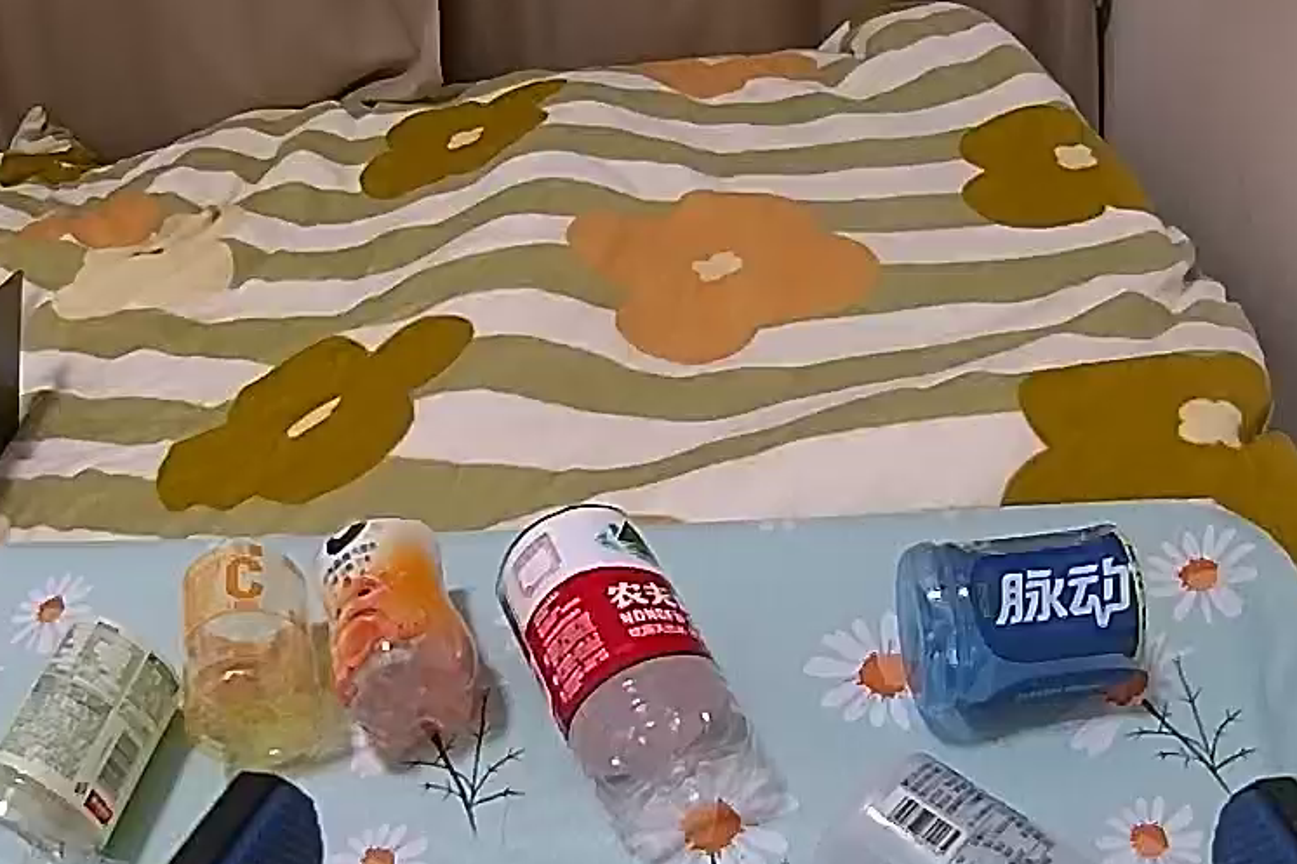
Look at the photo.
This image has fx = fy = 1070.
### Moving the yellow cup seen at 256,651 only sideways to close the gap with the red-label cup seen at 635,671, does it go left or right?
Right.

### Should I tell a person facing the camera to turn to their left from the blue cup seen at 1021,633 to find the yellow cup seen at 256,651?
No.

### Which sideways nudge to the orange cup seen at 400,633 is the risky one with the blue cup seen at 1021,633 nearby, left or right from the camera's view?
Right.

